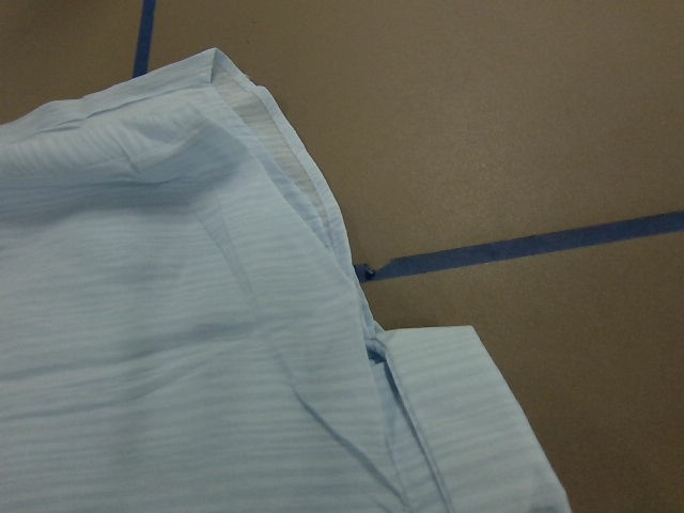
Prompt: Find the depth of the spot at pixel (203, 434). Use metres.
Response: 0.198

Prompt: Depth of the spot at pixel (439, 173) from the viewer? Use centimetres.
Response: 25.7

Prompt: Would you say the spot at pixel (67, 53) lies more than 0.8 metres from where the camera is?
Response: No

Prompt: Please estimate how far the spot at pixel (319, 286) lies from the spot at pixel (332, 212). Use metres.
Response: 0.042

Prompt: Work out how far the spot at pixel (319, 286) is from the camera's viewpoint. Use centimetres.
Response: 22.5

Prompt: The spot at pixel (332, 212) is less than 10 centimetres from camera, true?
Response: No

